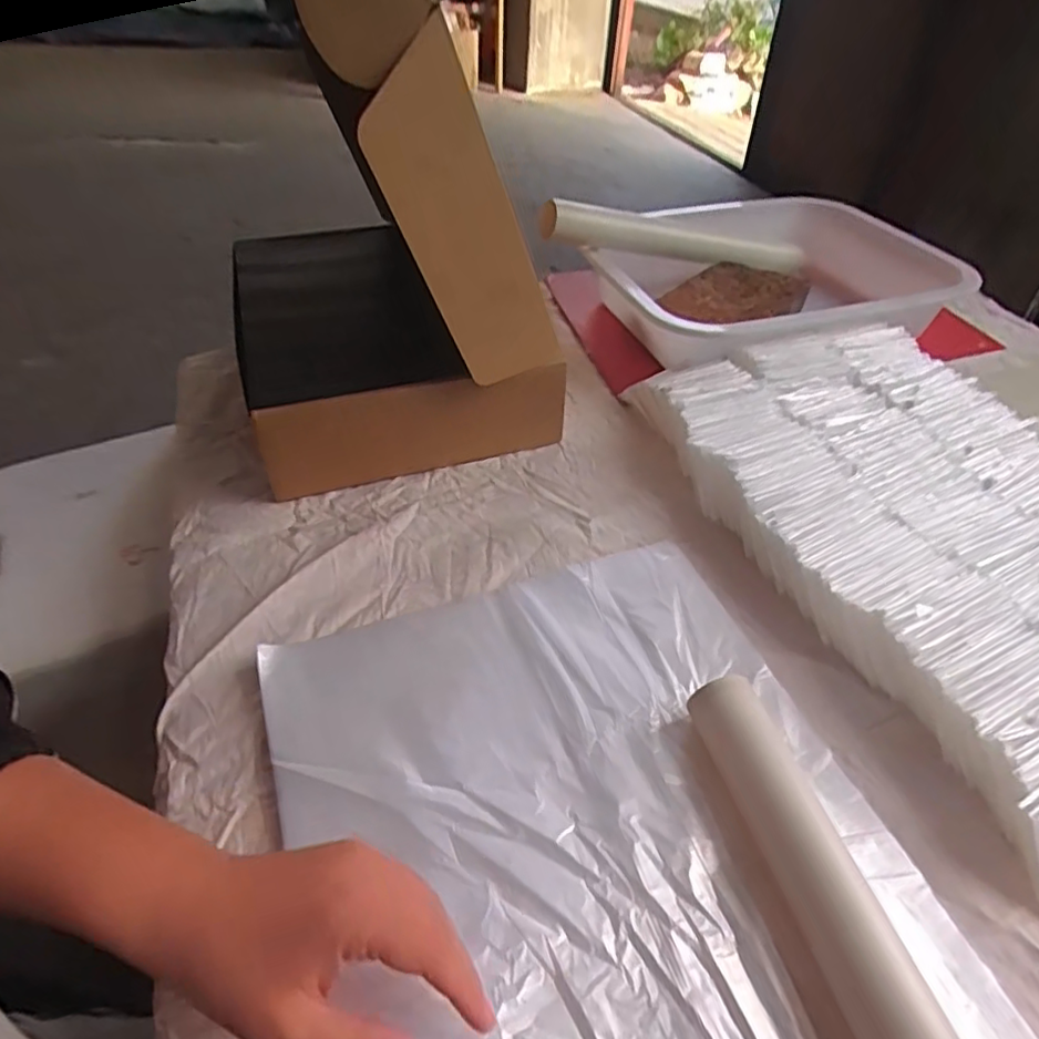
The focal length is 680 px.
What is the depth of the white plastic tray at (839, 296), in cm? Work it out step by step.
Edges: (603, 303), (948, 253)
Actual size: about 39.3 cm
Apparent size = sqrt((948 - 603)^2 + (303 - 253)^2) = 349 px
Distance = focal length * actual size / apparent size = 680 * 39.3 / 349 = 76.6 cm
